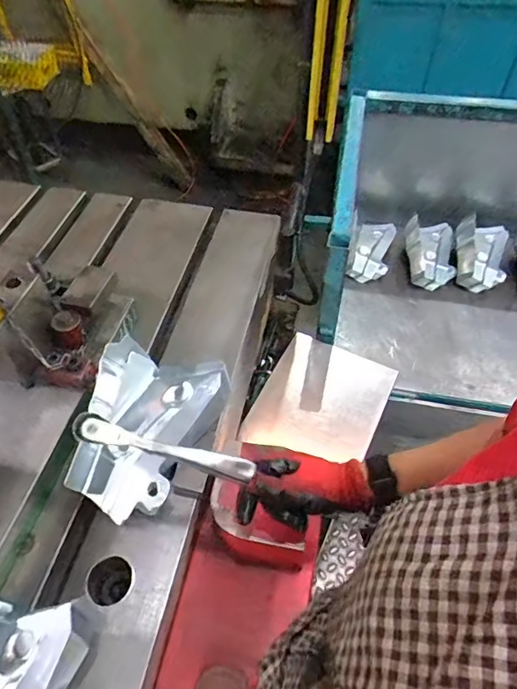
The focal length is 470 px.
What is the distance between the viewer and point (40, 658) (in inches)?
16.57

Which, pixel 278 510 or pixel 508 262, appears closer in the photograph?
pixel 278 510

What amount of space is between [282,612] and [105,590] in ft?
0.70

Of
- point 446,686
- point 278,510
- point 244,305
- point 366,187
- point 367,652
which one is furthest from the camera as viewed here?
point 366,187

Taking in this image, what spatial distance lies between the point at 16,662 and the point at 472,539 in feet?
1.39

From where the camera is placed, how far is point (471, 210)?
4.974 feet

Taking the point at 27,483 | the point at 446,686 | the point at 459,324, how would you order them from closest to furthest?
1. the point at 446,686
2. the point at 27,483
3. the point at 459,324

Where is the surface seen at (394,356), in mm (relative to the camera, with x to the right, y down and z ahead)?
(336, 31, 1176)

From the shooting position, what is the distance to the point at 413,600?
23.9cm

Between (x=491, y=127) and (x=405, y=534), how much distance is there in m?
1.26

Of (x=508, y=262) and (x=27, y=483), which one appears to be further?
(x=508, y=262)

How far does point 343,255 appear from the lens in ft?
2.87

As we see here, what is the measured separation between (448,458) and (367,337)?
76.2 centimetres

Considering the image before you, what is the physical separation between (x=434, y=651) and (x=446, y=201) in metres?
1.49

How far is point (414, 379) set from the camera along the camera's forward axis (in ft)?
3.71

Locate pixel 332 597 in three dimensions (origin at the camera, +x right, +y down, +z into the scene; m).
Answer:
(0.068, 0.235, 0.440)

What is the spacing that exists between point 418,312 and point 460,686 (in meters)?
1.17

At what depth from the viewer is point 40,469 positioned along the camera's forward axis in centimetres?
56.4

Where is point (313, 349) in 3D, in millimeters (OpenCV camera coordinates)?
(116, 10, 1005)

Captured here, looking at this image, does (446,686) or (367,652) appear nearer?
(446,686)

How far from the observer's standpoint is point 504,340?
1214 mm

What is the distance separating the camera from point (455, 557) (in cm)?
23.9

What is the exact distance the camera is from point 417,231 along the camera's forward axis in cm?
142.1
